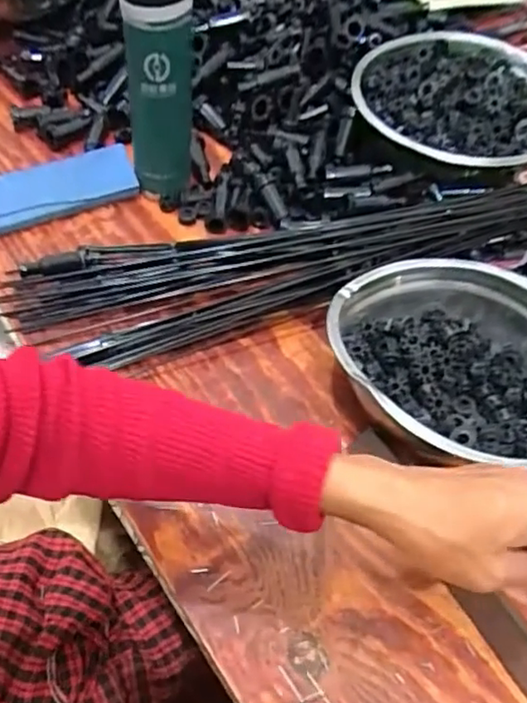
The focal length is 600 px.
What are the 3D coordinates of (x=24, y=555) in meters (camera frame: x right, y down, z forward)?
(-0.249, 0.212, 0.571)

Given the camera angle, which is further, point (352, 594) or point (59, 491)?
point (352, 594)

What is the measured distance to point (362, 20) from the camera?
2.810 ft

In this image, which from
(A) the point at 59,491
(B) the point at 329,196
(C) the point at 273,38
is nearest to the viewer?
(A) the point at 59,491

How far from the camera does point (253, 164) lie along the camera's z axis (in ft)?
2.362

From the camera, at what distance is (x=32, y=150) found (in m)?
0.756

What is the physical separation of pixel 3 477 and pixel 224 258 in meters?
0.310

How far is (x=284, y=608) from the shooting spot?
410 millimetres

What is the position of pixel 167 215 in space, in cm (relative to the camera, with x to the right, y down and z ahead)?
(-10.9, -13.5, 69.9)

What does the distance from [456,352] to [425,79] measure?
1.173ft

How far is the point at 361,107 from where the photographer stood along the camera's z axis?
0.738 metres

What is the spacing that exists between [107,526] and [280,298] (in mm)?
419

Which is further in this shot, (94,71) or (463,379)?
(94,71)

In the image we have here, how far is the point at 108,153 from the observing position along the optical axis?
71.9cm

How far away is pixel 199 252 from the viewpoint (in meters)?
0.587

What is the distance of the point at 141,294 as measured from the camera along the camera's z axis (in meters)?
0.582

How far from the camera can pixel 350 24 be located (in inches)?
33.14

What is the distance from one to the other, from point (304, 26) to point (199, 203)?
0.867ft

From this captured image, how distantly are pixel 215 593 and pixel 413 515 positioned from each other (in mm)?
163

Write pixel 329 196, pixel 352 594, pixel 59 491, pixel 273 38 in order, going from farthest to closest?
1. pixel 273 38
2. pixel 329 196
3. pixel 352 594
4. pixel 59 491

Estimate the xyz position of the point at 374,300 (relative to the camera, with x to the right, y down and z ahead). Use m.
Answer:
(0.092, -0.034, 0.577)

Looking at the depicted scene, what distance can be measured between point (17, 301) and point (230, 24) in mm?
438
